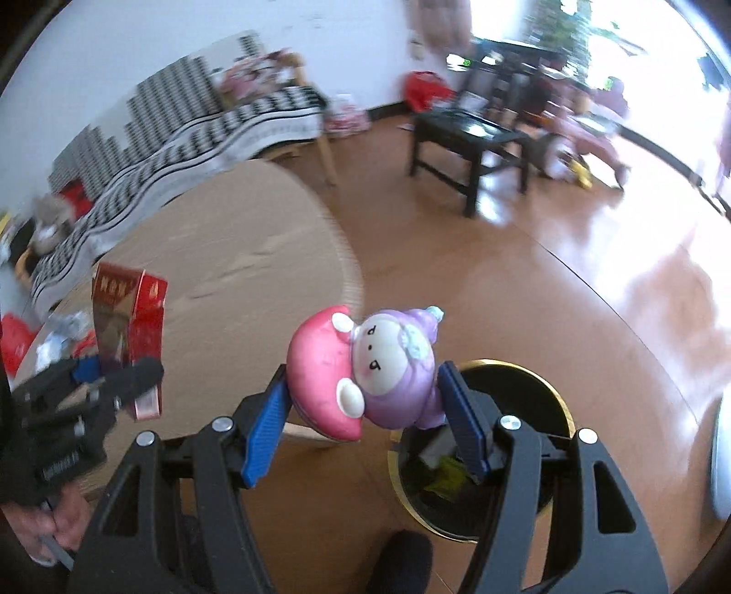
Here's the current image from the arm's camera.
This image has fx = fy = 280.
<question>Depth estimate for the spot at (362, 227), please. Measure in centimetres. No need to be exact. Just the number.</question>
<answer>98</answer>
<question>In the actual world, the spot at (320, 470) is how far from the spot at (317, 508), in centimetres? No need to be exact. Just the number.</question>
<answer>9</answer>
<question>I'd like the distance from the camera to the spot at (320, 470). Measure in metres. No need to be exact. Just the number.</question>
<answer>0.53</answer>
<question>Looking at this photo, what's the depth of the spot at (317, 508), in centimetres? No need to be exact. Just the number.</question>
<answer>47</answer>
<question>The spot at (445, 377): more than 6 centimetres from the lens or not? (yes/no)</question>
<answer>Yes</answer>
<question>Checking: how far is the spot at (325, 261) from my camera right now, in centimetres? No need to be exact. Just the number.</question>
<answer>25</answer>
